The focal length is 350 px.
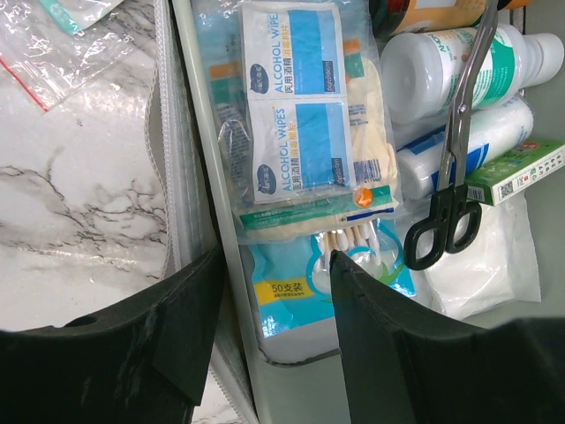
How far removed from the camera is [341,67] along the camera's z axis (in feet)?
0.565

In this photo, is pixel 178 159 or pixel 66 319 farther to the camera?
pixel 66 319

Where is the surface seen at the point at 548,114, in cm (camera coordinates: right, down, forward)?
(16.1, -6.2, 20.9)

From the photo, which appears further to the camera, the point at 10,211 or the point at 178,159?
the point at 10,211

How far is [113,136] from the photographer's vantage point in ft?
0.601

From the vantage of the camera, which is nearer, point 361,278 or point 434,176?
point 361,278

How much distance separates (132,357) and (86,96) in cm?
15.8

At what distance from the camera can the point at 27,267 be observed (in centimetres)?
18.4

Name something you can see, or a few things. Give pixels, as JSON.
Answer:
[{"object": "clear plastic bag", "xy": [62, 35]}]

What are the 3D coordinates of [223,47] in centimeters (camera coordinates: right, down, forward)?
(-3.1, -8.7, 17.7)

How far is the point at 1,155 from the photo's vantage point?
0.565 ft

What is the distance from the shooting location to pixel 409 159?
0.187 metres

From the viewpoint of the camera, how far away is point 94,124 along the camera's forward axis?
180mm

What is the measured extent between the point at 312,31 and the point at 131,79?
9.6 centimetres

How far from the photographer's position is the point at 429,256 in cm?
20.1

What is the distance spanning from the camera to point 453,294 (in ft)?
0.738

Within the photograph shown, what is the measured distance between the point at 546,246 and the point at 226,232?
0.225 metres

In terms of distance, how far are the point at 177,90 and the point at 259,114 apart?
0.052 metres
